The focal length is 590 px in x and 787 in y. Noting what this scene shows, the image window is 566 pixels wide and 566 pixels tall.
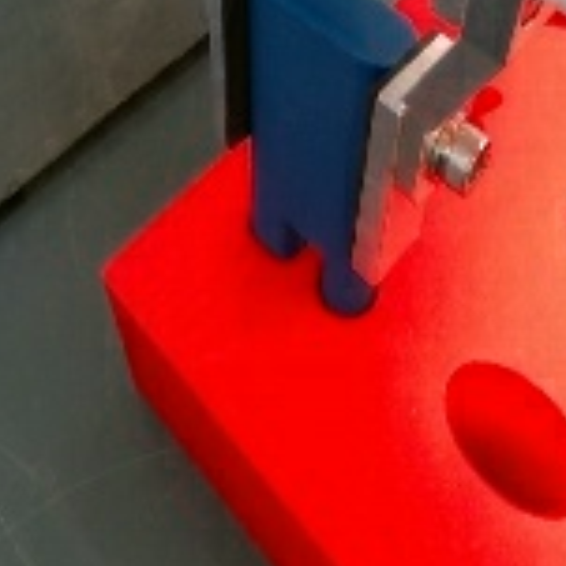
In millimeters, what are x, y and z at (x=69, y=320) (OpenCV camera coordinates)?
(-81, 11, 222)

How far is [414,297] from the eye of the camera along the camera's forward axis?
0.164m

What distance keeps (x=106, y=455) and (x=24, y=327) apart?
0.180 ft

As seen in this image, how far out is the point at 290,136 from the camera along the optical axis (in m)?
0.138

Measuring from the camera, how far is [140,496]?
0.621ft

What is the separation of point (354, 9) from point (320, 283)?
0.205 ft

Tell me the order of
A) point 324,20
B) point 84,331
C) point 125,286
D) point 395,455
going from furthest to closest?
point 84,331, point 125,286, point 395,455, point 324,20

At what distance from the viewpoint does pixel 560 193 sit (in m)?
0.183

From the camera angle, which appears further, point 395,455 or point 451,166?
point 395,455

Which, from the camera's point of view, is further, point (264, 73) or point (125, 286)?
point (125, 286)

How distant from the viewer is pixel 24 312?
8.80 inches

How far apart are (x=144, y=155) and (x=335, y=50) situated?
0.539 ft

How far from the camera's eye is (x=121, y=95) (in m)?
0.274

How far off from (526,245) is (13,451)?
173 millimetres

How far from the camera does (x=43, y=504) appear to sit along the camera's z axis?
0.188m

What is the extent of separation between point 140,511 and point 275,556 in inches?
1.88

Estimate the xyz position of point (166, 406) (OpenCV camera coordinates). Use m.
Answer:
(-0.036, 0.029, 0.182)

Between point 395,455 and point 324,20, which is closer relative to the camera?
point 324,20

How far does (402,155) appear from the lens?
111 millimetres

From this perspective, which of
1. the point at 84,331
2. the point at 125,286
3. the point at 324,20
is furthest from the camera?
the point at 84,331

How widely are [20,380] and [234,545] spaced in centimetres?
9.1

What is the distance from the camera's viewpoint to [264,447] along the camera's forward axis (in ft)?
0.473

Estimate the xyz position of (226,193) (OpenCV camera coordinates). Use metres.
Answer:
(-0.018, -0.021, 0.184)
